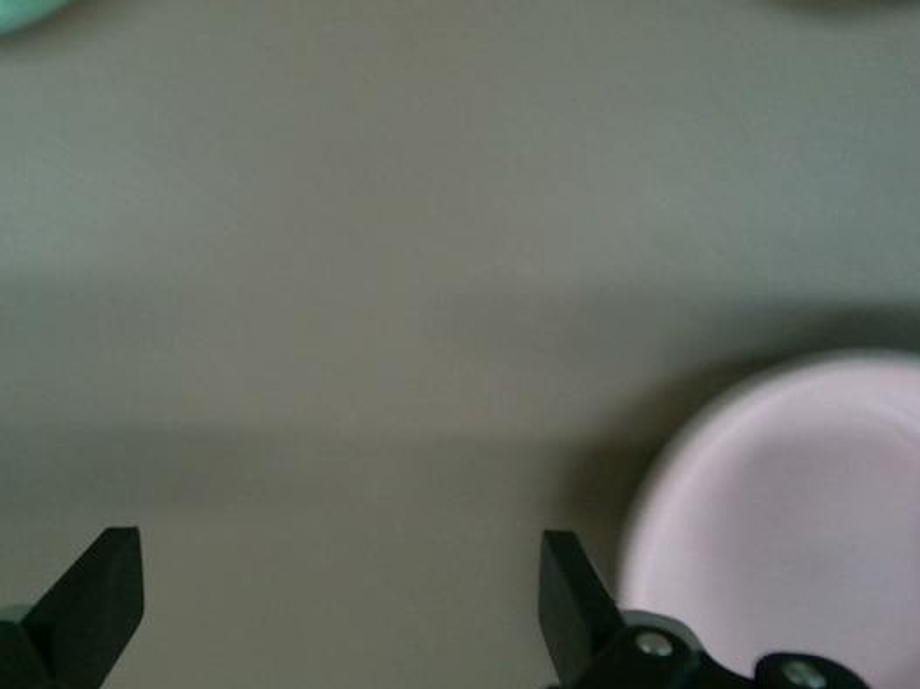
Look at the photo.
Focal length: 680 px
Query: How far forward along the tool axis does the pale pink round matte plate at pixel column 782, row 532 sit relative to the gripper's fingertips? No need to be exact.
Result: 5 inches
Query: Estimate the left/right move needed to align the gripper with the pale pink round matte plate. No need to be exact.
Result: Right 7 inches
